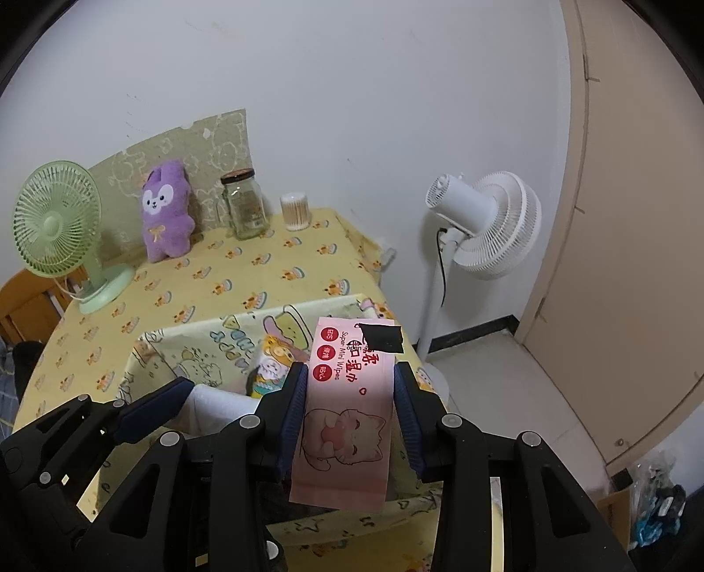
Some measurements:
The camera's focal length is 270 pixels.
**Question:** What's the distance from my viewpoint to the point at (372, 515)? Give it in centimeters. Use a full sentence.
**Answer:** The point at (372, 515) has a depth from the camera of 8.7 centimeters.

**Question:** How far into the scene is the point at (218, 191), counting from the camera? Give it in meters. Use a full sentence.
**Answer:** The camera is separated from the point at (218, 191) by 0.551 meters.

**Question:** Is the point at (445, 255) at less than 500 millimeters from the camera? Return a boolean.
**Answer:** False

